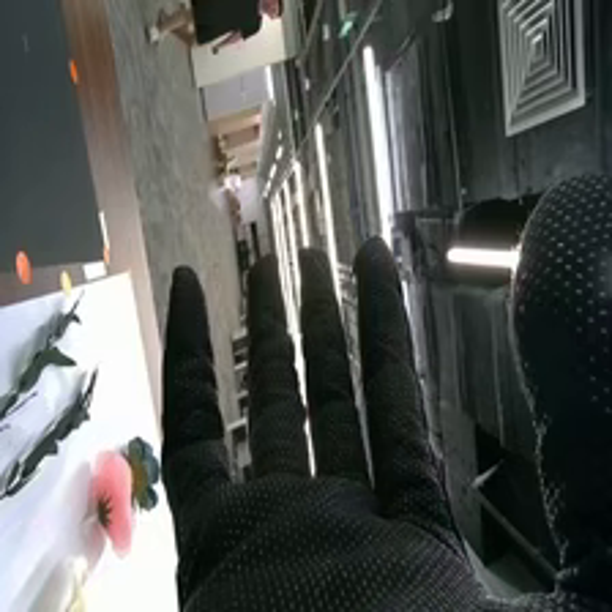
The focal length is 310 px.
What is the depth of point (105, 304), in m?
0.32
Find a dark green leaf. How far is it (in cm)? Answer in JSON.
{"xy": [140, 474], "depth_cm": 30.1}
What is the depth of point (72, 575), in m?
0.22
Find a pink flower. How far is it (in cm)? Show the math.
Position in the image: (113, 504)
Edges: (97, 503), (129, 501)
Span in pixels = sqrt((129 - 97)**2 + (503 - 501)**2) = 32 px
Actual span ~ 2.5 cm
Depth = focal length * actual span / span in pixels = 310 * 2.5 / 32 = 24.2 cm
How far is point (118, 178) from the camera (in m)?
0.39
